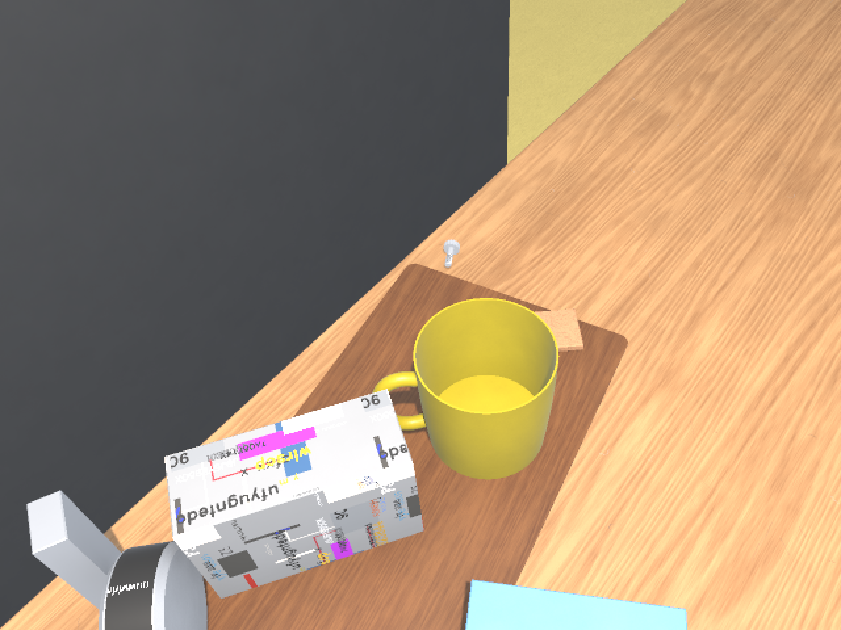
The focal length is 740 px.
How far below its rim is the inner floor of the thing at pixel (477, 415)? 3.3 inches
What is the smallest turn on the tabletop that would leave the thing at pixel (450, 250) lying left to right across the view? 79 deg
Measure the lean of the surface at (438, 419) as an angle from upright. 2 deg
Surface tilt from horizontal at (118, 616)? 15 deg
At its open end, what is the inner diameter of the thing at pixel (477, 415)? 3.6 inches
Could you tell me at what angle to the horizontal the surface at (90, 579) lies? 90 deg
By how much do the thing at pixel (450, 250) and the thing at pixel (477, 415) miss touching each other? 4.7 inches
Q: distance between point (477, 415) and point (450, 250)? 9.4 inches
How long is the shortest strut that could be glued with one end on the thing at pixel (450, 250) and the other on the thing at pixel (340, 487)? 7.6 inches
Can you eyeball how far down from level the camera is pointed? 50 deg
